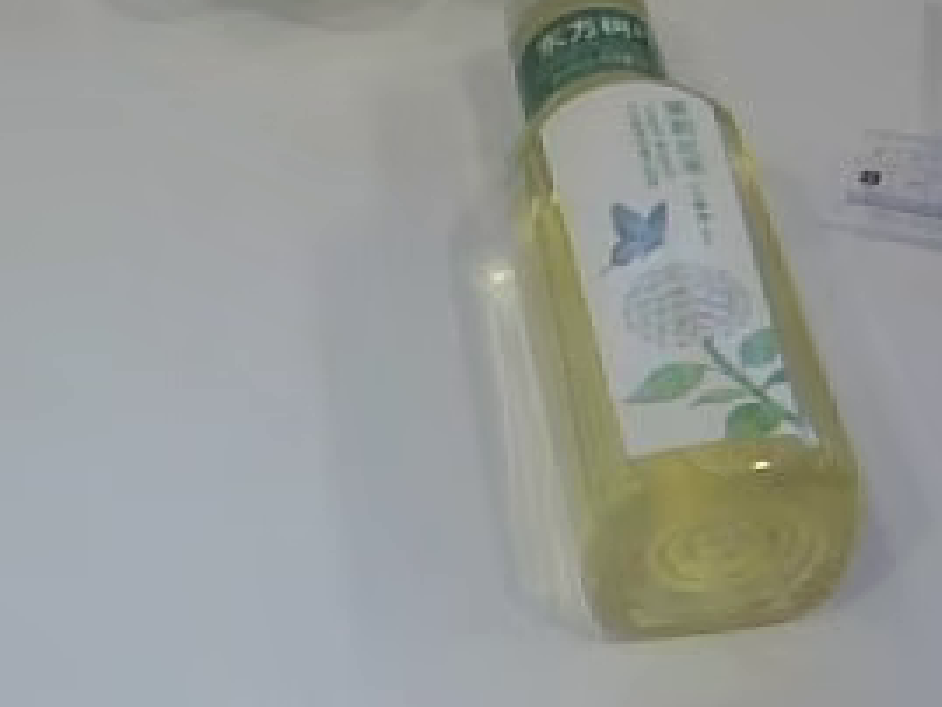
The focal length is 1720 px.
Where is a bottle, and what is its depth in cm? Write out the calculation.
Pixel: (691, 400)
Opposite edges: (530, 318), (787, 264)
Apparent size = sqrt((787 - 530)^2 + (318 - 264)^2) = 263 px
Physical size ≈ 6.2 cm
Distance = focal length * physical size / apparent size = 1720 * 6.2 / 263 = 40.5 cm
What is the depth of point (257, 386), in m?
0.469
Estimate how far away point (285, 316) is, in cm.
48.5
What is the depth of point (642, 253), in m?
0.404
